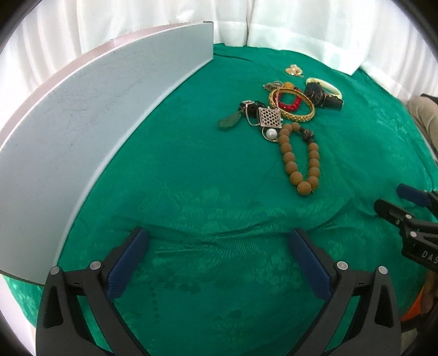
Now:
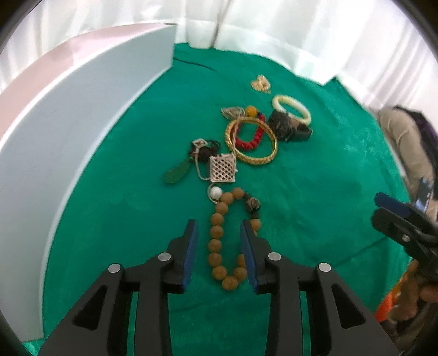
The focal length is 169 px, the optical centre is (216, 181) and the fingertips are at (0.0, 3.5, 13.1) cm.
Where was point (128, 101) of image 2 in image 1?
[178, 80]
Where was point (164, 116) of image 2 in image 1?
[213, 89]
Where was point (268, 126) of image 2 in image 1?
[305, 95]
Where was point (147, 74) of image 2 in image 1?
[192, 61]
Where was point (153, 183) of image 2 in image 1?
[207, 129]
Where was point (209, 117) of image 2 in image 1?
[253, 91]
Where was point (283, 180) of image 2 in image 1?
[323, 134]
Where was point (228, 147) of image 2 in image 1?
[273, 107]
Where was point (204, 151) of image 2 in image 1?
[252, 106]
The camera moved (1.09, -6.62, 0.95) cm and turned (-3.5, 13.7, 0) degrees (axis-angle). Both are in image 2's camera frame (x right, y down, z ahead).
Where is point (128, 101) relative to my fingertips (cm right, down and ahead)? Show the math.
In image 1: (178, 80)
Lens distortion: too large to triangulate
Depth ≈ 18.5 cm
Right of the camera ≈ -11.9 cm
Down from the camera ≈ -10.7 cm
Offset = (right, down, depth) - fingertips = (-11.9, -10.7, 18.5) - (0.0, 3.5, 13.1) = (-11.9, -14.2, 5.4) cm
Between the fingers? no
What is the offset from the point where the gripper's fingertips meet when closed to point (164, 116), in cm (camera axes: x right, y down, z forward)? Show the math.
In image 1: (213, 89)
Lens distortion: too large to triangulate
Depth ≈ 19.5 cm
Right of the camera ≈ -6.6 cm
Down from the camera ≈ -8.2 cm
Offset = (right, down, depth) - fingertips = (-6.6, -8.2, 19.5) - (0.0, 3.5, 13.1) = (-6.6, -11.7, 6.4) cm
Between the fingers? no
